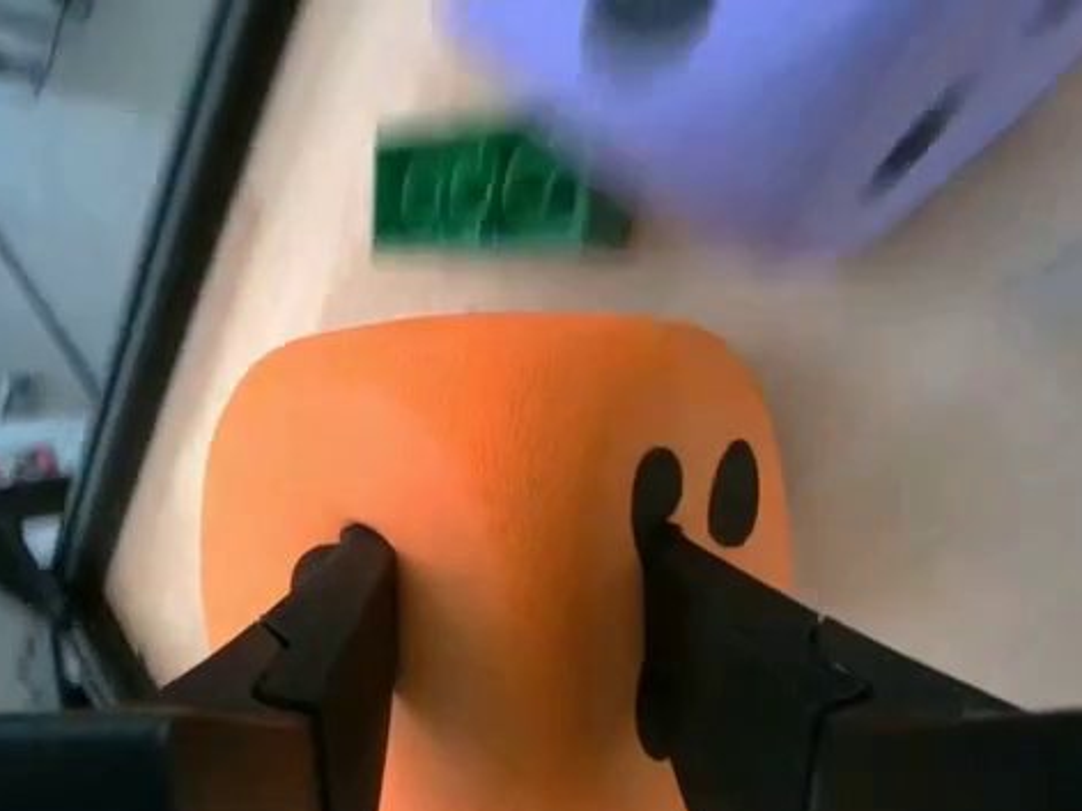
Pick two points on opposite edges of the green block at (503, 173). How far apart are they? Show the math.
Actual span ≈ 3.1 cm
Edge pixels: (502, 248), (504, 126)
Apparent span = √((504 − 502)² + (248 − 126)²) = 122 px
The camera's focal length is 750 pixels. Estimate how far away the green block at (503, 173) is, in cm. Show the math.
Depth = focal length × actual span ÷ apparent span = 750 × 3.1 ÷ 122 = 19.1 cm
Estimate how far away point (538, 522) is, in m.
0.086
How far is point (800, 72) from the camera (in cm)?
9.1
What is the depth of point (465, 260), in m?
0.209
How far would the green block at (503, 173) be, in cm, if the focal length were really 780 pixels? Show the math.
Depth = focal length × actual span ÷ apparent span = 780 × 3.1 ÷ 122 = 19.8 cm
